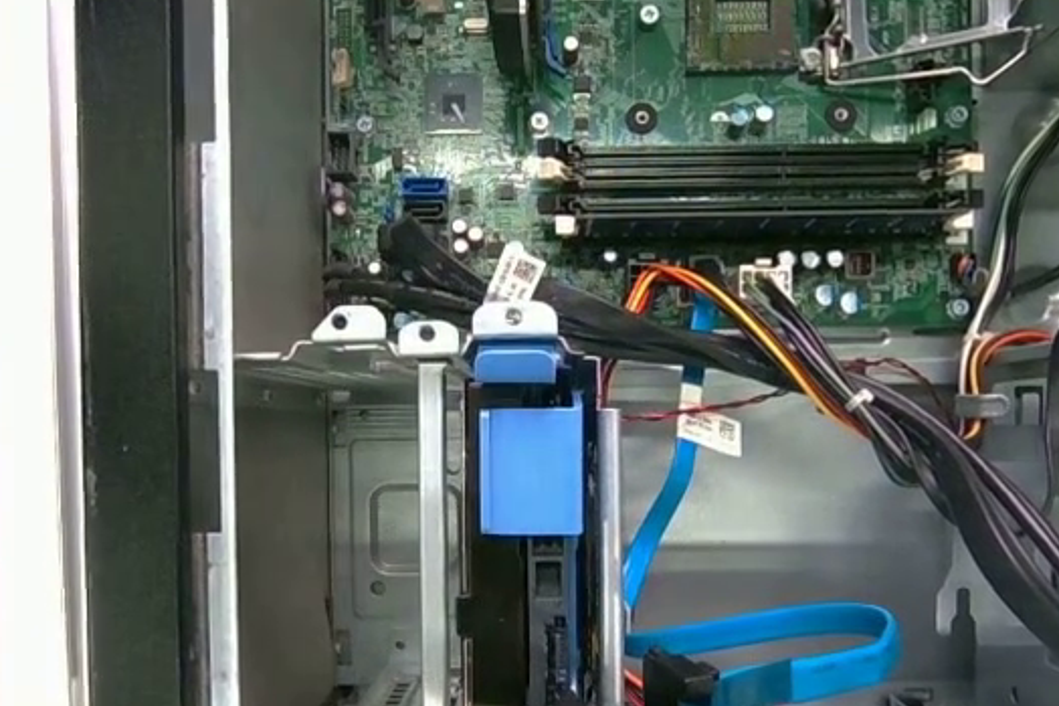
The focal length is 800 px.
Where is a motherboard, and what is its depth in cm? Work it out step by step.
Position in the image: (605, 104)
Endpoints: (328, 136), (971, 136)
Span in the image = 971 - 328 = 643 px
Real span ~ 24.3 cm
Depth = focal length * real span / span in the image = 800 * 24.3 / 643 = 30.2 cm
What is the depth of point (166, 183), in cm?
15.0
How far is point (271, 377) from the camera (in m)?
0.207
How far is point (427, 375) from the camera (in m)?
0.169
